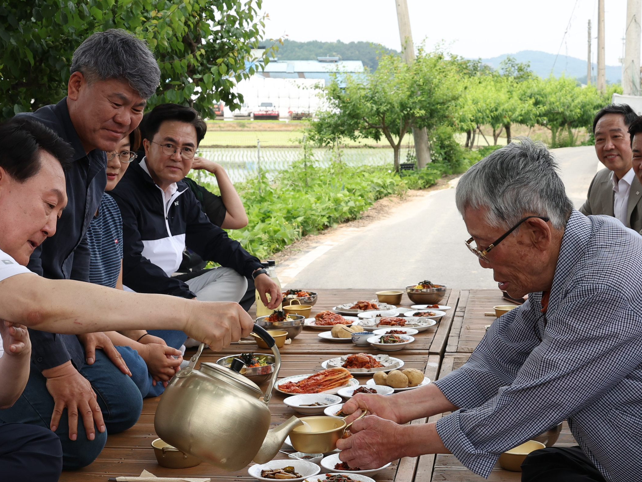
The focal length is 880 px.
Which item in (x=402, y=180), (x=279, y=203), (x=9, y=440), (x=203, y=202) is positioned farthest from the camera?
(x=402, y=180)

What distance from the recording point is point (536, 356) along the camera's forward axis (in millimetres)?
2395

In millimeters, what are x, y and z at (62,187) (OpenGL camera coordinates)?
(-736, 152, -2481)

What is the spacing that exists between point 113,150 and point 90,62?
386 millimetres

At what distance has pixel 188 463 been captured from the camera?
10.2 ft

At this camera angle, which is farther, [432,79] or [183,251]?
[432,79]

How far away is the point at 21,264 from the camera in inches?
96.4

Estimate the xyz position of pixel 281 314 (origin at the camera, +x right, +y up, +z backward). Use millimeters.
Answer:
(-235, -428, -5174)

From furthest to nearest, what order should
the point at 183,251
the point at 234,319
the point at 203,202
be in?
the point at 203,202 → the point at 183,251 → the point at 234,319

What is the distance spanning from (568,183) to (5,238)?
19026 mm

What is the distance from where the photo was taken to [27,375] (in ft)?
8.90

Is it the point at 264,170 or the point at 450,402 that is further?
the point at 264,170

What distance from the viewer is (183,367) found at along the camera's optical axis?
2.34m

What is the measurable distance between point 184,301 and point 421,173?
1945cm

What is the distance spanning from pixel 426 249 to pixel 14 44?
870cm

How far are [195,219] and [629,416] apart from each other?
349cm

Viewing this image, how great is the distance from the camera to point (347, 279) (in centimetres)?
1005

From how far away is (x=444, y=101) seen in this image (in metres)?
21.2

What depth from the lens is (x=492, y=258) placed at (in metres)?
2.39

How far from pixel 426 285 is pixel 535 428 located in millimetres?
3561

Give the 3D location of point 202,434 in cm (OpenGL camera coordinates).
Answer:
(-30, -49, -226)

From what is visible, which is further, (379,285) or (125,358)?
(379,285)

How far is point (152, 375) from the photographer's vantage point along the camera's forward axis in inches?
157
